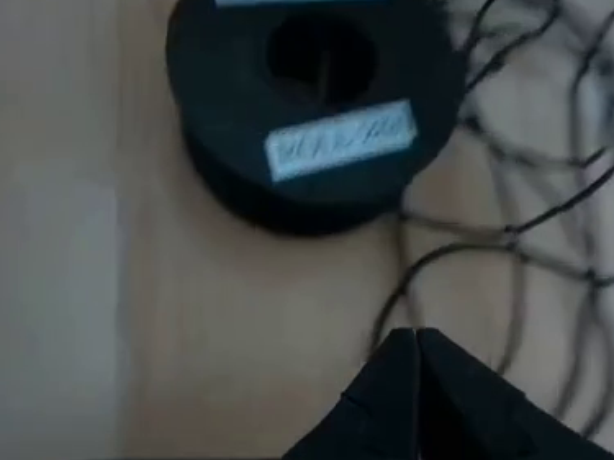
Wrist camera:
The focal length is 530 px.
width of the spool? A rough figure will do.
0.06 m
